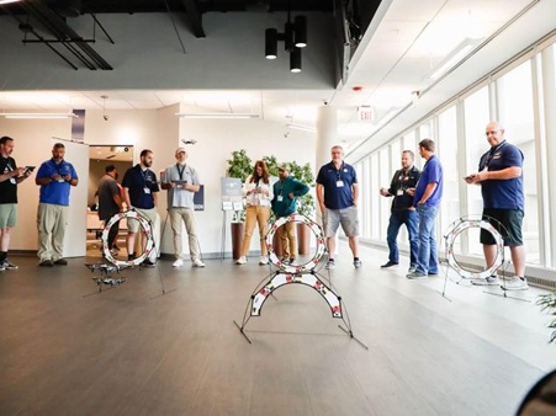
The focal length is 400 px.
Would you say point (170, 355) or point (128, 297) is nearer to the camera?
point (170, 355)

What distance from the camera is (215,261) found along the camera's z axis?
281 inches

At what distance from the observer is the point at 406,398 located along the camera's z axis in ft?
5.31

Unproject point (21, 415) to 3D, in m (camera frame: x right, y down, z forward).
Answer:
(-0.90, 0.73, 1.37)

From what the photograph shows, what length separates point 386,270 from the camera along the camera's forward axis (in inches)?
230

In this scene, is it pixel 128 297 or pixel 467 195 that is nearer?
pixel 128 297

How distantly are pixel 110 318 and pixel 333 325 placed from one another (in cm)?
156

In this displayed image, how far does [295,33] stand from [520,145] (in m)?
3.76

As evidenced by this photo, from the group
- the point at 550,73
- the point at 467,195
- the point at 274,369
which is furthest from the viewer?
the point at 467,195

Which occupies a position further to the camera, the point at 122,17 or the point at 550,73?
the point at 122,17

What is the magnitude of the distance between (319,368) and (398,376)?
0.35 m

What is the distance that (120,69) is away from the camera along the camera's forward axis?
731 centimetres

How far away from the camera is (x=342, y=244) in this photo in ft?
41.8

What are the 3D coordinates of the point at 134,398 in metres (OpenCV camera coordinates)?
(-0.56, 0.74, 1.53)

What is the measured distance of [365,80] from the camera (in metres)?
6.77

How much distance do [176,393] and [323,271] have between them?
408 cm

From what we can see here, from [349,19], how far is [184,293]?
14.9 ft

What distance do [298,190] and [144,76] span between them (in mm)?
3588

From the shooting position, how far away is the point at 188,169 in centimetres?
615

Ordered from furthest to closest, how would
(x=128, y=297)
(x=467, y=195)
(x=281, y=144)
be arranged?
(x=281, y=144), (x=467, y=195), (x=128, y=297)

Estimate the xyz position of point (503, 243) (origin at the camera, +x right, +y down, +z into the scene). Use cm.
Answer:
(225, 35, 415)

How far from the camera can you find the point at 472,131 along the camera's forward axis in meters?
7.17

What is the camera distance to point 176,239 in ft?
19.7
